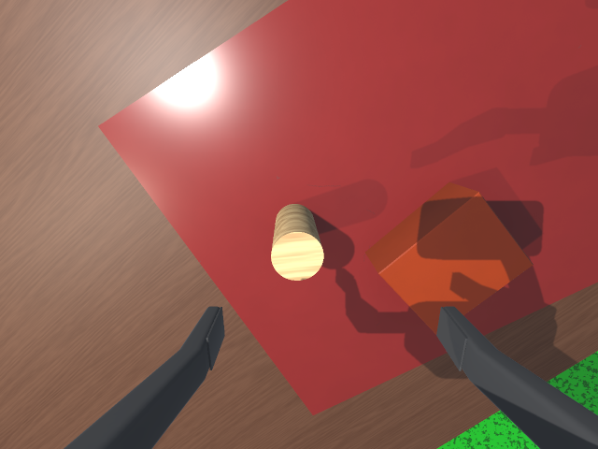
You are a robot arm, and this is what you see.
Measure the straight-line distance from the box located at 448,254 to the cylinder located at 296,243. I need it in cm. No need to be exact.
12
Not the pixel distance, the real one: how far is pixel 120,354 from pixel 43,210 in cm? No need to be exact.
15
I need to know: is the box located at 448,254 nearer the camera than the cylinder located at 296,243 is? Write 1 for yes and 0 for no.
0
Between pixel 235,382 and pixel 255,5, how far is it in cm? No need to be exact.
32
Tell me the distance from the viewpoint to pixel 43,210. I need it in cm. No need to be exact.
24
Is it more than 60 cm from the camera to pixel 235,382? Write 1 for yes and 0 for no.
0
How far from the camera would you say pixel 231,30 is in cm? No need to be exact.
21
whether pixel 255,5 is farther from the viewer than pixel 120,354
Write 1 for yes and 0 for no.
0
